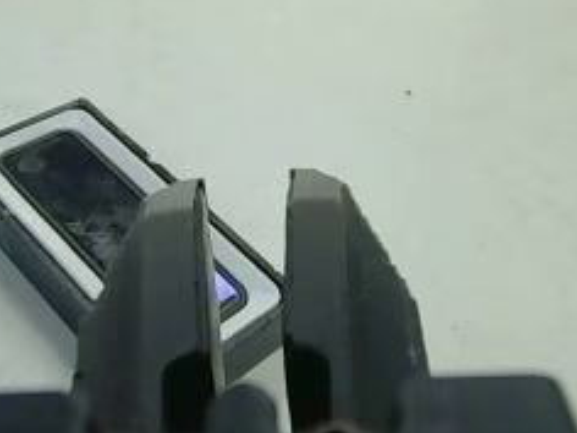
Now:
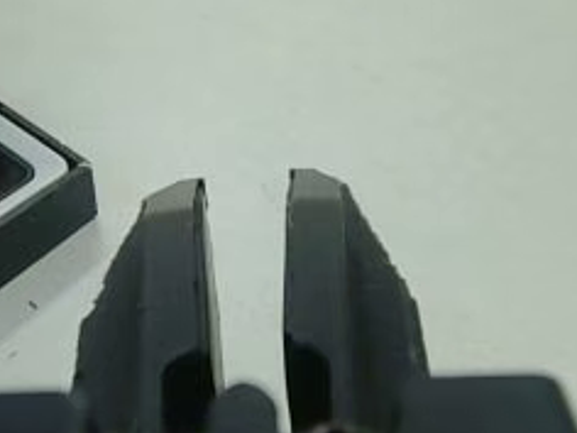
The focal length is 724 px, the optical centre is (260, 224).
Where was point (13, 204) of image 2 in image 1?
[234, 328]
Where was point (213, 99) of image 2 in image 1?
[401, 220]
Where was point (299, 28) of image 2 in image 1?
[484, 150]
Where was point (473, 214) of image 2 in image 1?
out of view
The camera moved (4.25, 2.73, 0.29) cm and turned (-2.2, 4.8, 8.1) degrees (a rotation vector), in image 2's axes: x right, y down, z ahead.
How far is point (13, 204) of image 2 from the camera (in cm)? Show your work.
Same point in image 1: (234, 328)
Lens distortion: small
With the camera's turn undone = (234, 328) rotated by (2.2, -4.8, -8.1) degrees = (186, 307)
Disparity in x = 186 - 13 = 173 px
Pixels from centre = 186 - 260 = -74 px
Depth = (focal length × move right - pixels from centre × move ahead) / disparity = (724 × 4.25 - (-74) × 0.29) / 173 = (3077 - (-21.46)) / 173 = 3098.46 / 173 = 17.9 cm
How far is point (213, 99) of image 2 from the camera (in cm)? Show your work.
Same point in image 1: (401, 220)
Lens distortion: small
With the camera's turn undone = (401, 220) rotated by (2.2, -4.8, -8.1) degrees = (335, 177)
Disparity in x = 335 - 213 = 122 px
Pixels from centre = 335 - 260 = 75 px
Depth = (focal length × move right - pixels from centre × move ahead) / disparity = (724 × 4.25 - 75 × 0.29) / 122 = (3077 - 21.75) / 122 = 3055.25 / 122 = 25.0 cm
